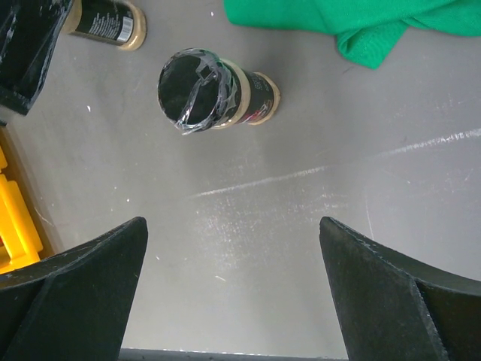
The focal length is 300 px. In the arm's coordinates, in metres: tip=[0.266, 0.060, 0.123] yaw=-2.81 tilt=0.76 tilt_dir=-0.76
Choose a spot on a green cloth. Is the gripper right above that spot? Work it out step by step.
Green cloth: pixel (368, 28)
Going straight down, the gripper lands at: (287, 181)
Error right in the image ≈ 0.053 m
Error up in the image ≈ 0.112 m
Image right, in the arm's axes = (cos(yaw), sin(yaw)) = (cos(-2.81), sin(-2.81)) = (-0.946, -0.326)
Image up, in the arm's axes = (-sin(yaw), cos(yaw)) = (0.326, -0.946)
Move = error right · image right + error up · image up = 0.053 · (-0.946, -0.326) + 0.112 · (0.326, -0.946) = (-0.014, -0.123) m
Goal = tip + move = (0.266, 0.060) + (-0.014, -0.123) = (0.252, -0.063) m
Length of the move = √((-0.014)² + (-0.123)²) = 0.124 m
Lined up (within 0.02 m)? 0.124 ≥ 0.02, so no
